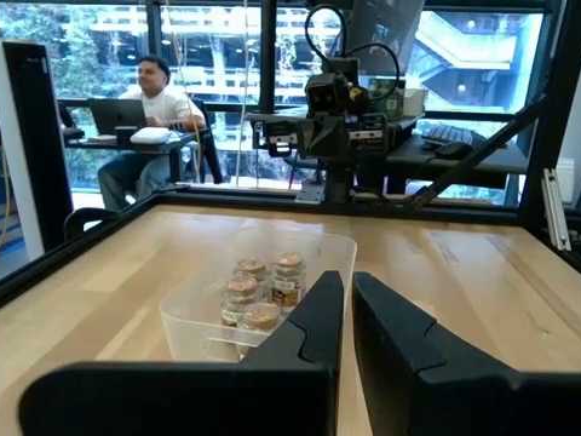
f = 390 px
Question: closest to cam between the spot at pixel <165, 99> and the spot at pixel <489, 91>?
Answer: the spot at pixel <165, 99>

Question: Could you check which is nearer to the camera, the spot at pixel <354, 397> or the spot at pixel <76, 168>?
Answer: the spot at pixel <354, 397>

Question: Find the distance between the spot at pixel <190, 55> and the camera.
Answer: around 3.19 m

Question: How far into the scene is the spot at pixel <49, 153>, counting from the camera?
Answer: around 1.34 m

